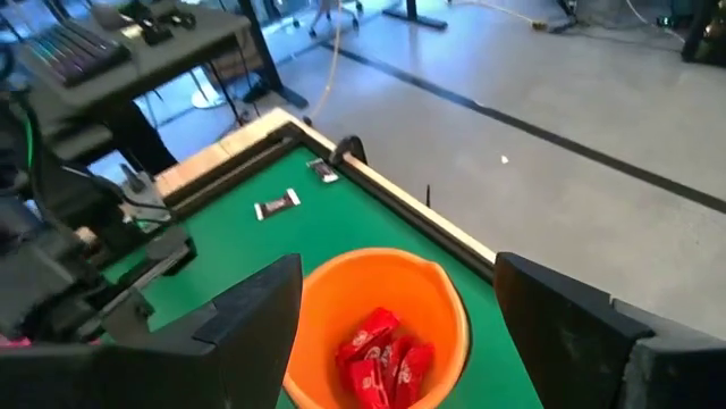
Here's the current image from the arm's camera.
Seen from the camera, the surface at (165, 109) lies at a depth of 111.0 inches.
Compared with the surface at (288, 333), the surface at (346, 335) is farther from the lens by 12.9 inches.
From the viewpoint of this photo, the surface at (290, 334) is 3.7 inches away.
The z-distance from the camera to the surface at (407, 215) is 22.5 inches.
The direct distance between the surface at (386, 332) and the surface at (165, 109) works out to 119.2 inches.
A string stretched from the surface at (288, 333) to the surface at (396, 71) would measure 108.7 inches.
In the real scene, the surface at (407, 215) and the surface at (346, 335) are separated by 8.6 inches, point to point.
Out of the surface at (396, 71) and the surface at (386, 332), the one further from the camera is the surface at (396, 71).
